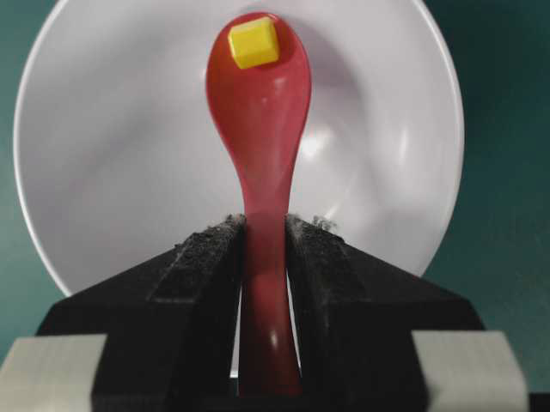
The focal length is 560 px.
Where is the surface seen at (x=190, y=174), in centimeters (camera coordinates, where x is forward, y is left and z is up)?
(24.5, 3.6, 1.7)

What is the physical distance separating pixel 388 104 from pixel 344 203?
0.05m

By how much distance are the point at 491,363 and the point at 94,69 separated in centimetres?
18.4

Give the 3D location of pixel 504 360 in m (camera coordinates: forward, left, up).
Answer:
(0.073, -0.031, -0.019)

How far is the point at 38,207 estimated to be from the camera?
204 millimetres

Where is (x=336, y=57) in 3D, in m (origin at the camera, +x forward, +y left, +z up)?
(0.210, -0.024, 0.059)

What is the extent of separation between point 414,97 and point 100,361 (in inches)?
5.96

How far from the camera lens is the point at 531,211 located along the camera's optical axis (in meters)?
0.23

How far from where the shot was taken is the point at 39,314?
28.0 cm

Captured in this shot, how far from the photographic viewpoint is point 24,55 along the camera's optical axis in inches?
10.89

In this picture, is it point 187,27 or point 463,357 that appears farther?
point 187,27

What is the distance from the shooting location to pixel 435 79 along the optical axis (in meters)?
0.18

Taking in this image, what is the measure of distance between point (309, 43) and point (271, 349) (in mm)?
119

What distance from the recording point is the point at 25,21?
0.28 metres

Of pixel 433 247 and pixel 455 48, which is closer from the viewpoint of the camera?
pixel 433 247

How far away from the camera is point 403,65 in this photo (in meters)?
0.19

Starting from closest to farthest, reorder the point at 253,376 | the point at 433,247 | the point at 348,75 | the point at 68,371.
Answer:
1. the point at 68,371
2. the point at 253,376
3. the point at 433,247
4. the point at 348,75

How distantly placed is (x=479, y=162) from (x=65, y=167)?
0.552 ft

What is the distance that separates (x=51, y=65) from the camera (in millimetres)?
201

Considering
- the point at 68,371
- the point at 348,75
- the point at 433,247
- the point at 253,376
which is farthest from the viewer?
the point at 348,75

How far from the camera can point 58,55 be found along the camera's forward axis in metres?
0.20
